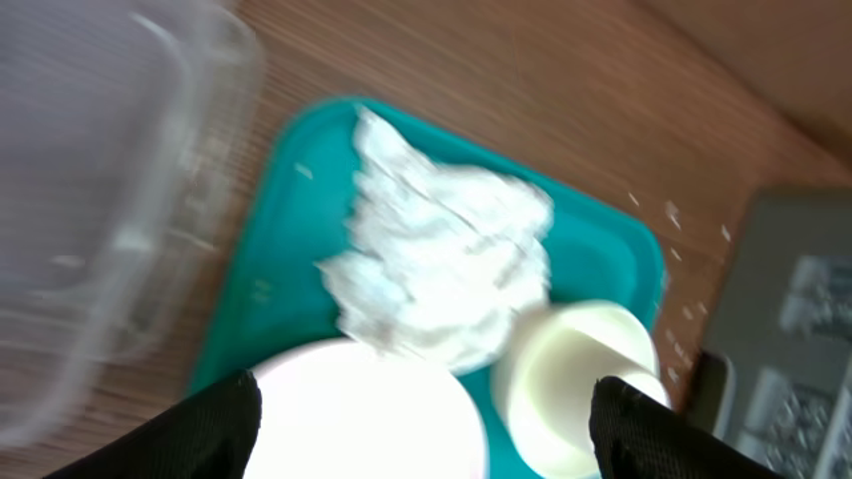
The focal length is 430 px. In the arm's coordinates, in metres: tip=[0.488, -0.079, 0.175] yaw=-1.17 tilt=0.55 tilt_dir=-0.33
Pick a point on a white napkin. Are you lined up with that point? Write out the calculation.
White napkin: pixel (435, 280)
Spot straight below the gripper: (313, 280)
Offset right in the picture ≈ 0.069 m
Offset up in the picture ≈ 0.000 m
Picture right, in the arm's axes = (cos(yaw), sin(yaw)) = (cos(-1.17), sin(-1.17)) = (0.390, -0.921)
Picture up, in the arm's axes = (-sin(yaw), cos(yaw)) = (0.921, 0.390)
Move = offset right × picture right + offset up × picture up = 0.069 × (0.390, -0.921) + 0.000 × (0.921, 0.390) = (0.027, -0.064) m
Target = tip + move = (0.488, -0.079) + (0.027, -0.064) = (0.515, -0.143) m
Distance to move = √(0.027² + (-0.064)²) = 0.069 m
Lined up (within 0.02 m)? 0.069 ≥ 0.02, so no
